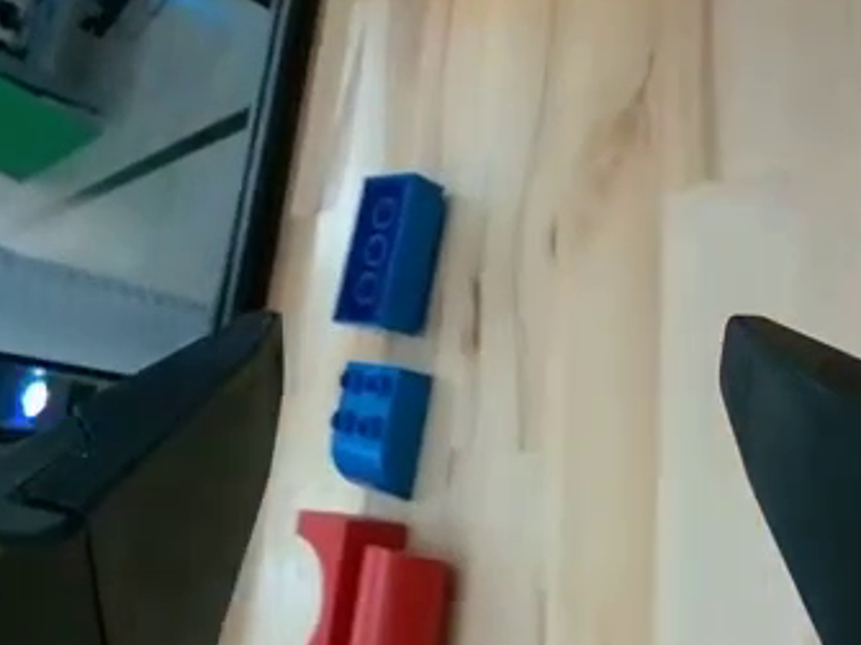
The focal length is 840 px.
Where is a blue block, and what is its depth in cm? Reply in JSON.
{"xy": [384, 299], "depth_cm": 33.1}
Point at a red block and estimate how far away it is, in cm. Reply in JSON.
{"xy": [402, 615], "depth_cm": 27.6}
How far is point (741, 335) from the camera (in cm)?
10.2
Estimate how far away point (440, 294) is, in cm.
34.1
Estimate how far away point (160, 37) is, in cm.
319.0
